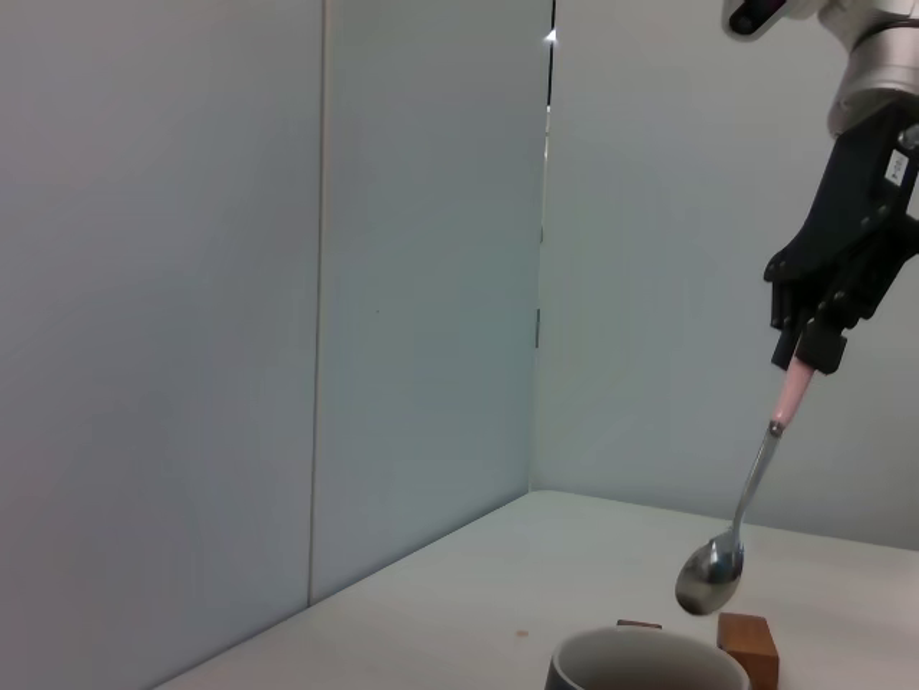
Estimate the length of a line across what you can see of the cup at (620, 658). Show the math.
Physical size ≈ 7.5 cm
Opposite edges: (552, 658), (733, 658)
Size in the image = 733 - 552 = 181 px
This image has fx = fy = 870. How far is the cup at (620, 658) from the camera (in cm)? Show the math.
Depth = focal length * physical size / size in the image = 870 * 7.5 / 181 = 36.0 cm
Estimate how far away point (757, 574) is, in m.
0.746
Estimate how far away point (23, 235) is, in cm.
41.4
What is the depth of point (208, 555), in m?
0.543
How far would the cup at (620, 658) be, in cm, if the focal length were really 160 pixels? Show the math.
Depth = focal length * physical size / size in the image = 160 * 7.5 / 181 = 6.6 cm
